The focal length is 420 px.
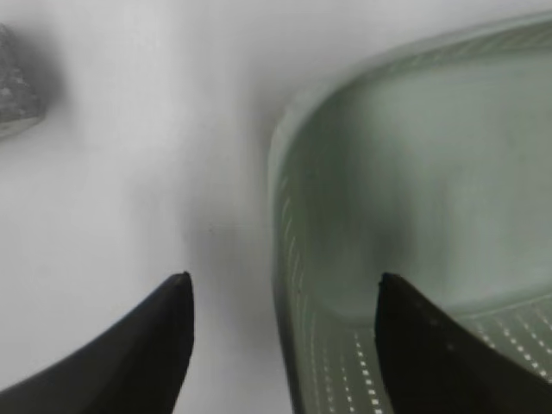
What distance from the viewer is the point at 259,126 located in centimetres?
18.4

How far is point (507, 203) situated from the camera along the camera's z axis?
0.644 ft

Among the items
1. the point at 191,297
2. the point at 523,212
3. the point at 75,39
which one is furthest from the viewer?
the point at 523,212

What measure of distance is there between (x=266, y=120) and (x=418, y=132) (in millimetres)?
66

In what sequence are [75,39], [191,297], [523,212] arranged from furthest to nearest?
[523,212]
[75,39]
[191,297]

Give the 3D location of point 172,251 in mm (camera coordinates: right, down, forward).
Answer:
(-49, 26, 195)

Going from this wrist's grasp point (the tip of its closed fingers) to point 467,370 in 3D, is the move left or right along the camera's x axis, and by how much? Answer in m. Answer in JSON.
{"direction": "right", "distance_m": 0.030}

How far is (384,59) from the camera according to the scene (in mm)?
176

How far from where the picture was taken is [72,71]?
0.569ft

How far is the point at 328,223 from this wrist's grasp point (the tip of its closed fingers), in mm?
76

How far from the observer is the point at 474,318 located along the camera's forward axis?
206 mm

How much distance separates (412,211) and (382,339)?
0.09 metres

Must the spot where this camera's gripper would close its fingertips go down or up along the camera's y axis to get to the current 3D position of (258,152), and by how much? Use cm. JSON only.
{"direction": "up", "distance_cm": 5.1}

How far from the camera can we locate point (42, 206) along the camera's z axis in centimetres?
18.6

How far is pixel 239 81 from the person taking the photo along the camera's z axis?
7.05 inches

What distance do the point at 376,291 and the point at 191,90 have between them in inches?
4.90

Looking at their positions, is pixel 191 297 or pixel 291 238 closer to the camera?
pixel 191 297

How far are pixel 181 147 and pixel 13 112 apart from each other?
6.2 cm

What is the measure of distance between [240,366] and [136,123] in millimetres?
127

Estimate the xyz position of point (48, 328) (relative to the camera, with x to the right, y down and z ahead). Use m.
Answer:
(-0.108, 0.062, 0.200)

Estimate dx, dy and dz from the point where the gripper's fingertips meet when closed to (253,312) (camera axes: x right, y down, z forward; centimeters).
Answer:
(-1.5, 2.4, 8.5)

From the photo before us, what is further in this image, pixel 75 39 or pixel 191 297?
pixel 75 39

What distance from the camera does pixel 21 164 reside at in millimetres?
181

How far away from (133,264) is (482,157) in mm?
165

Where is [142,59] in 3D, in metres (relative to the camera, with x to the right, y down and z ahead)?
(-0.056, -0.055, 0.174)

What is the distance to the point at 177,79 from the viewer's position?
6.97 inches

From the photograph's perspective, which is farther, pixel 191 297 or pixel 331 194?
pixel 331 194
